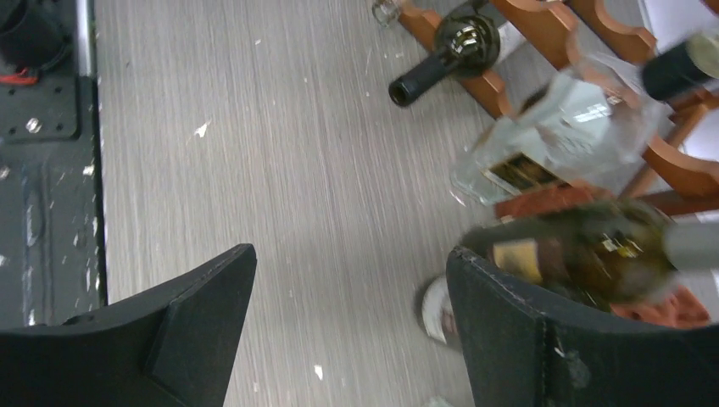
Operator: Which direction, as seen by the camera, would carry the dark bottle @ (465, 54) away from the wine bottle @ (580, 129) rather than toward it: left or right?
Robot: Left
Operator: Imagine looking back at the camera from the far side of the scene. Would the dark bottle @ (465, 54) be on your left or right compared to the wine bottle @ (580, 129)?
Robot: Right
